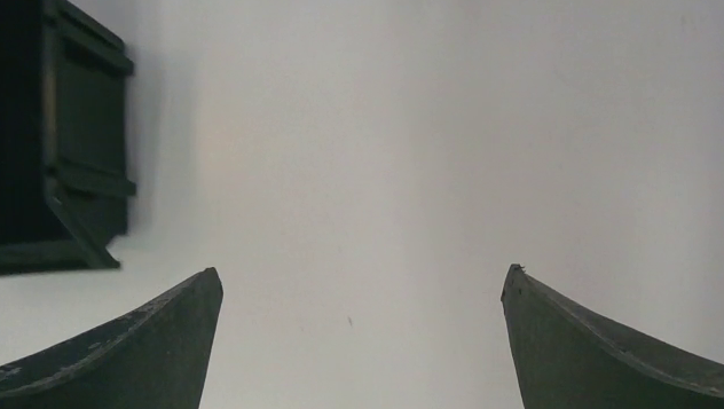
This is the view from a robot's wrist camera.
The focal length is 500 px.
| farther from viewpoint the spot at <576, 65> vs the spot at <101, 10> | the spot at <101, 10> |
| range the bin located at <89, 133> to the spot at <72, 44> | 0.05 m |
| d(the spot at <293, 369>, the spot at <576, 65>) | 0.26 m |
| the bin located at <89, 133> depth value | 0.31 m |
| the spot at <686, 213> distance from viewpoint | 0.29 m |
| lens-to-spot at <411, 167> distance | 0.32 m |
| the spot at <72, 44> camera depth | 0.30 m |
